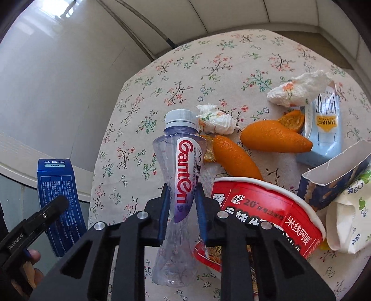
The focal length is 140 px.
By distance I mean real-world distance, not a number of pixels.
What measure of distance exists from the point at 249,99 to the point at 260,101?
0.053ft

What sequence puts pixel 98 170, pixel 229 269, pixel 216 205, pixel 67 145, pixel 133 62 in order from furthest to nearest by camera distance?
pixel 133 62 → pixel 67 145 → pixel 98 170 → pixel 216 205 → pixel 229 269

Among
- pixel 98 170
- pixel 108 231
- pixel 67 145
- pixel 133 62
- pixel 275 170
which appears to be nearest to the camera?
pixel 108 231

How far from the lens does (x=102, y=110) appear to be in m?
0.481

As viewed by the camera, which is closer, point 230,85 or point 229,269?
point 229,269

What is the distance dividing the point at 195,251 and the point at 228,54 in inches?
12.13

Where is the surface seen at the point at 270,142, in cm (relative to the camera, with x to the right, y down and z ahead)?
(8.3, -1.0, 11.7)

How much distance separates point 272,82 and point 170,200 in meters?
0.210

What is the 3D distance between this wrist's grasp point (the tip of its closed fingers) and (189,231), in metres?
0.066

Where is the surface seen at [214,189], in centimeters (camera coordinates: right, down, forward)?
(3.4, 4.0, 14.9)

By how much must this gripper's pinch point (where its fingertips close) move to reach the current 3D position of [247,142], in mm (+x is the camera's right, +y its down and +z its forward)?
(70, -48, 16)

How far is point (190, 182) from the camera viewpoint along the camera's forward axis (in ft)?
0.353

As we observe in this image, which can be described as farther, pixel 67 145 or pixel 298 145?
pixel 67 145

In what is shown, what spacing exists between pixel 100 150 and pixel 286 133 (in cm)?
36.8

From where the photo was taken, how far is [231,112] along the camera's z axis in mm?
185

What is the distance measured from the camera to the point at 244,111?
175 mm

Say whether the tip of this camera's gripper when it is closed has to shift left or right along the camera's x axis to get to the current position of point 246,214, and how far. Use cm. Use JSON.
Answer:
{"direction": "right", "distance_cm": 5.0}

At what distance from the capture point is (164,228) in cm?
7.4

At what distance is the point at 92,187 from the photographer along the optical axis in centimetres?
31.2

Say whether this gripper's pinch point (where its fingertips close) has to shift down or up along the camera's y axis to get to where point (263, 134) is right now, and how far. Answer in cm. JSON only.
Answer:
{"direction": "up", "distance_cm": 5.5}

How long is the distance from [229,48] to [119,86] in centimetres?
51.7

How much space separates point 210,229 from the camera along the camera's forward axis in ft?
0.230

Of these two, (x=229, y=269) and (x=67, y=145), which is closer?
(x=229, y=269)

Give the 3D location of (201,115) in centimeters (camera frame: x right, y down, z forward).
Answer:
(2.3, -4.8, 17.8)

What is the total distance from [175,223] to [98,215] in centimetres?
24.5

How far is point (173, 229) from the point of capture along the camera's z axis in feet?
0.332

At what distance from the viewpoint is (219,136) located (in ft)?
0.532
